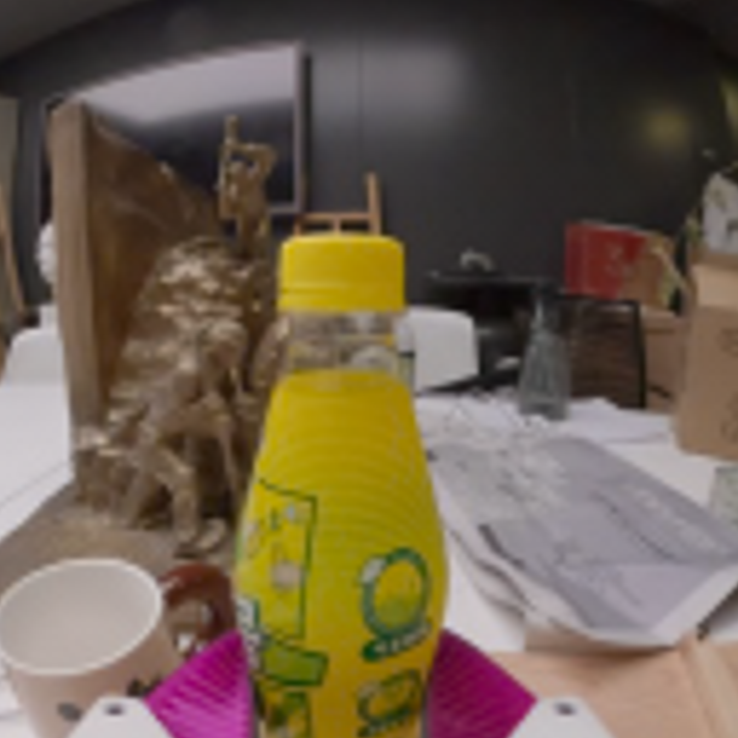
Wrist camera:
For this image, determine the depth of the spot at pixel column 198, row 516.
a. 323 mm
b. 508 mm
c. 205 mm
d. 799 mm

a

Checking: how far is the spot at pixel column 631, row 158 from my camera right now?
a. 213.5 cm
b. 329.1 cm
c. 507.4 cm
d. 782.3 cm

a

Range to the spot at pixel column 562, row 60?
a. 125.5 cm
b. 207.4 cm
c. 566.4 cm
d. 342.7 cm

b

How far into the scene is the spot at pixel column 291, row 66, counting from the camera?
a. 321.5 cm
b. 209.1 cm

b

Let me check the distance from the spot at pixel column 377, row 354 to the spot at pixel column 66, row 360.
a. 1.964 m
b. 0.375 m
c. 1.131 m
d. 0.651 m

b

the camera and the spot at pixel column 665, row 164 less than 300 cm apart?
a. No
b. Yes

b

